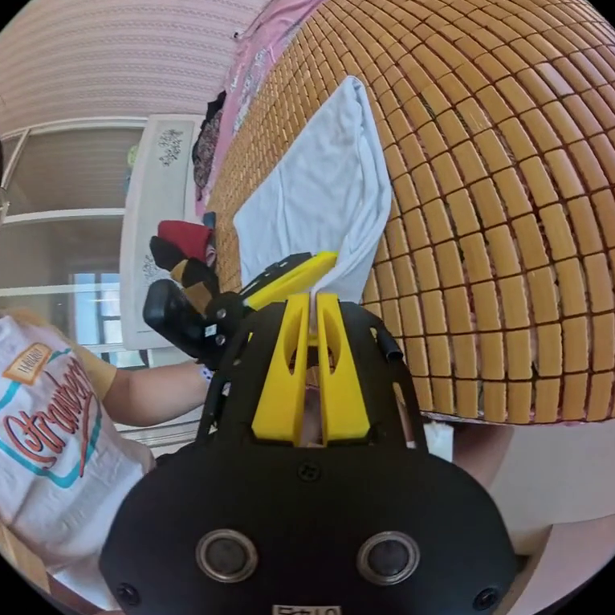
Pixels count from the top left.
**In this picture, how far from the camera is the surface at (352, 415)?**
6.3 centimeters

**What's the as-the-crow-flies distance from the surface at (423, 123) to the surface at (197, 153)?**
130.4 centimeters

**Which one is closer to the lens, the surface at (139, 178) or the point at (323, 184), in this image?**
The point at (323, 184)

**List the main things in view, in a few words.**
gripper, white cloth, tiled mat, person, clothes pile, cabinet, patterned wall

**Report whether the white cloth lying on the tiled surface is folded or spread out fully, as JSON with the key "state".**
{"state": "folded"}

**How far do you reckon the surface at (372, 164) is from the point at (323, 184)?**
8.6 centimeters

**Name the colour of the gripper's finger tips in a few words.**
bright yellow

